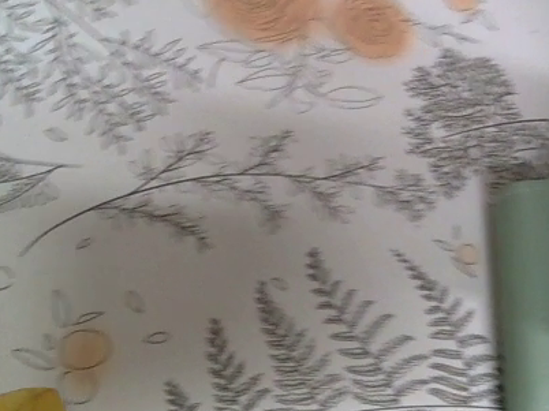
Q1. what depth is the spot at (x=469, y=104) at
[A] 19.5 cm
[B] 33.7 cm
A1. [A]

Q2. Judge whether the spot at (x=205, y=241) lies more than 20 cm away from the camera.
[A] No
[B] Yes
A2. [A]

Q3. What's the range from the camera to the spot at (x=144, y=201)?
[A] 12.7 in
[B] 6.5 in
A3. [B]

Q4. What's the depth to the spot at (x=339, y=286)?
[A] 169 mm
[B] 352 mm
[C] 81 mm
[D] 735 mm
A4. [A]

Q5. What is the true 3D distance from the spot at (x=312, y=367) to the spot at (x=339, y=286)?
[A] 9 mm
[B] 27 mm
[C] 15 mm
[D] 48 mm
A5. [B]

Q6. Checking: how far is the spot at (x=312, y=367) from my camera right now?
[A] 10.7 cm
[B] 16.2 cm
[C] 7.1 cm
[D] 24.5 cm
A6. [B]

